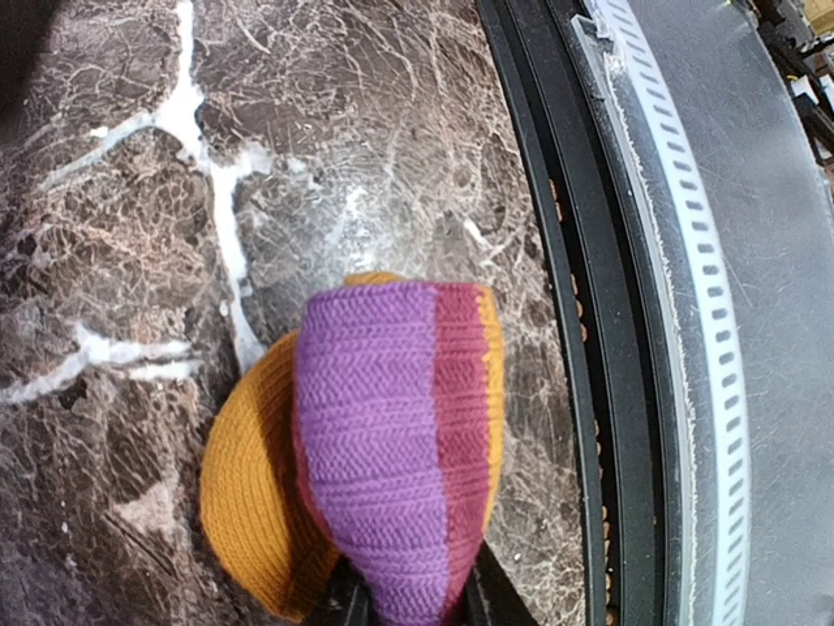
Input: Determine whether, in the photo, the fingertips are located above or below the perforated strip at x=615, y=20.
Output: below
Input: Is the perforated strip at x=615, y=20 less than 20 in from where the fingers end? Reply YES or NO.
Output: YES
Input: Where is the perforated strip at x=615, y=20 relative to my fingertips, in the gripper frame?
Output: right: 4.6 in, up: 6.2 in and forward: 7.3 in
